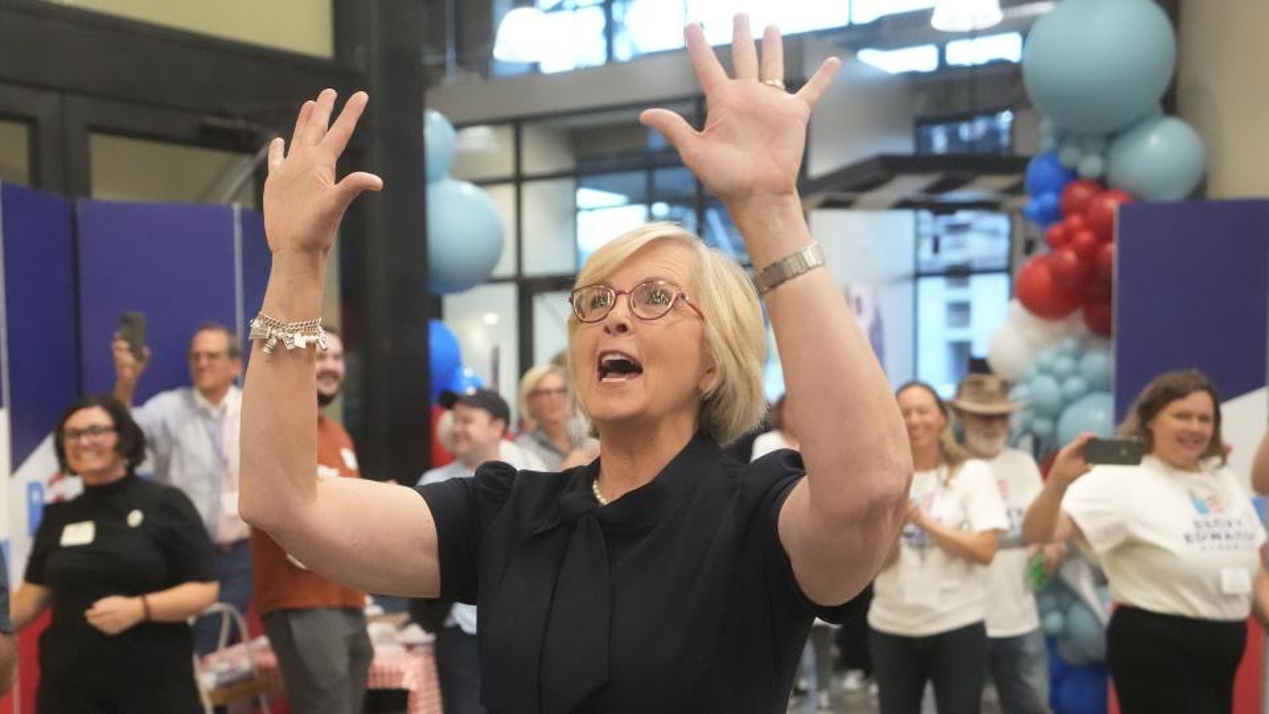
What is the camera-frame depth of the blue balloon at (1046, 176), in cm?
524.6
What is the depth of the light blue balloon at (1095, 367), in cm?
494.9
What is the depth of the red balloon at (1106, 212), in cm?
491.0
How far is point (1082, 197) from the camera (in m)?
5.055
